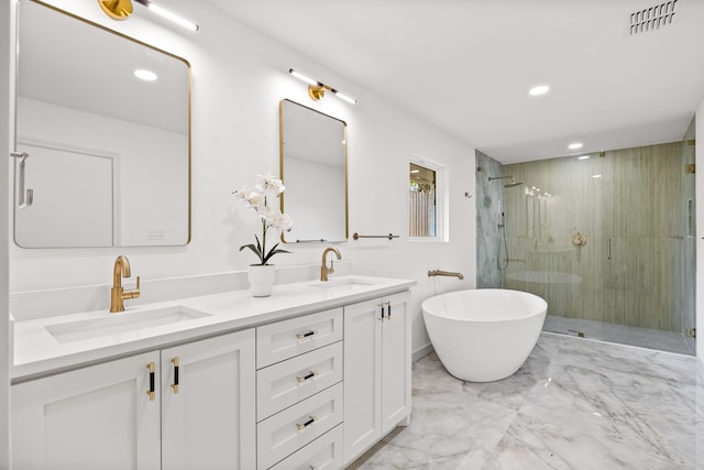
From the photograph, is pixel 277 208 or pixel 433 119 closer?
pixel 277 208

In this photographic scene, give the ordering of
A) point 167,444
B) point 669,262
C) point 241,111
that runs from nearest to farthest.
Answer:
1. point 167,444
2. point 241,111
3. point 669,262

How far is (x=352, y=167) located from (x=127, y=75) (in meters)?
1.47

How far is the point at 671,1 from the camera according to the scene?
1.69 meters

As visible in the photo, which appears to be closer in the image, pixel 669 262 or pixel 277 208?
pixel 277 208

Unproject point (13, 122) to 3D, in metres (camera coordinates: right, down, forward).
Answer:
(-1.16, -0.39, 1.16)

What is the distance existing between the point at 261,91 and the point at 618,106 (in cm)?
303

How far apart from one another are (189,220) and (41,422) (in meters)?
0.96

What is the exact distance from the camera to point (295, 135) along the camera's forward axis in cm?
212

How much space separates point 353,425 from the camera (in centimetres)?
167

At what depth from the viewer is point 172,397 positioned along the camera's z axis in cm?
102

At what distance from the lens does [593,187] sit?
13.8 feet

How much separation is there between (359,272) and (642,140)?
3.71m

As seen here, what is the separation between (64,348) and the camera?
2.77ft

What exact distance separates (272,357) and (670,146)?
4.89 metres

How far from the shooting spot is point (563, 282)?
4375 millimetres

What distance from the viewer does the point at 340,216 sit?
2.40 m

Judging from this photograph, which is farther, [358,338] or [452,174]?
[452,174]

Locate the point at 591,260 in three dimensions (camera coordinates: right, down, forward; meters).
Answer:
(2.98, 0.31, 4.21)

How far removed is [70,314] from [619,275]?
5113 millimetres

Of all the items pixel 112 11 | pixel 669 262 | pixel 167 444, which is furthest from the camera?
pixel 669 262

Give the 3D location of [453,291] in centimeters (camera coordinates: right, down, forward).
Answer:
(114, 63, 379)

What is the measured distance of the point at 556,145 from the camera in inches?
162
